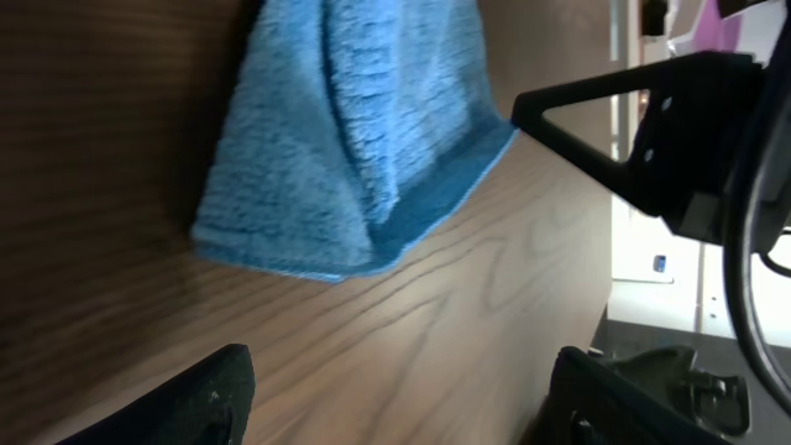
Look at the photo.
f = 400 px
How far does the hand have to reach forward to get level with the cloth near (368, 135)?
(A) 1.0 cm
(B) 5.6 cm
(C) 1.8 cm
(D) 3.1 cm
B
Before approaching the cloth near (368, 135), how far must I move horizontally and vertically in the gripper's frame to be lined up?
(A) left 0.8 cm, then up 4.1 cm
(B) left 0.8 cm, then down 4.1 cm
A
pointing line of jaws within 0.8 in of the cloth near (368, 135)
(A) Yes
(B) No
B
